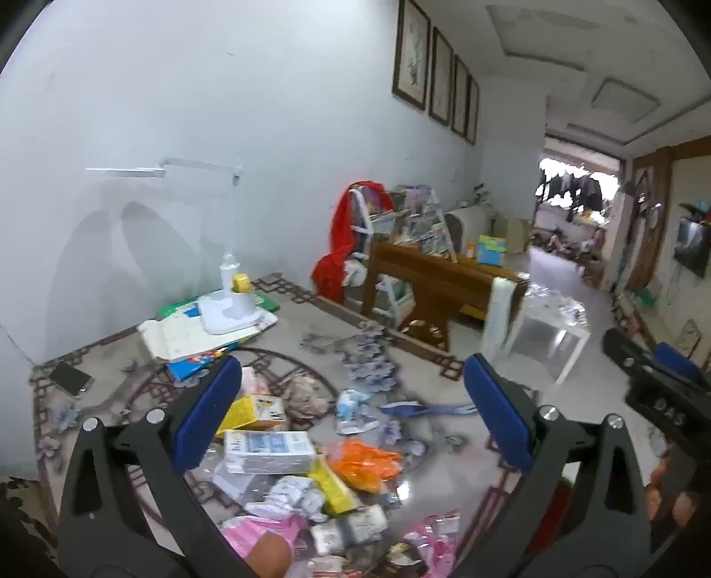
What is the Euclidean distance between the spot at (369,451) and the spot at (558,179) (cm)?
approx. 596.5 centimeters
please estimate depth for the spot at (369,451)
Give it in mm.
approx. 325 millimeters
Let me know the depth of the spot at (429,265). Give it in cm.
approx. 65.0 centimeters
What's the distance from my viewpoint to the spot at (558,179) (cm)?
approx. 407.2 centimeters
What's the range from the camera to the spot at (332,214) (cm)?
approx. 112.8 centimeters
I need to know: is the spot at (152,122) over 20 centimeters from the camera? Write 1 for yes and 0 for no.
1
